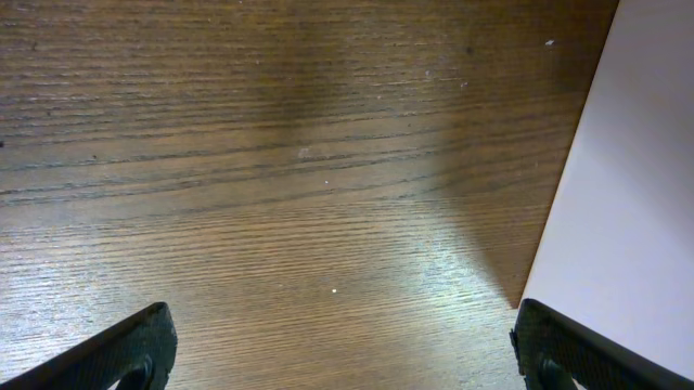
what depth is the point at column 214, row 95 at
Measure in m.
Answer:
That's 0.116m.
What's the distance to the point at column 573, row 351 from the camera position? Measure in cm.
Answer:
That's 7.2cm.
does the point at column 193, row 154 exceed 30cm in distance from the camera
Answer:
No.
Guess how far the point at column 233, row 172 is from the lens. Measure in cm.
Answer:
Around 12.8cm.
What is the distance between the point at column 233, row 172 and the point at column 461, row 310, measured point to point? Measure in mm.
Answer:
Somewhere around 133mm.
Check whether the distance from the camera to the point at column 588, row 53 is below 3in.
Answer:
No.
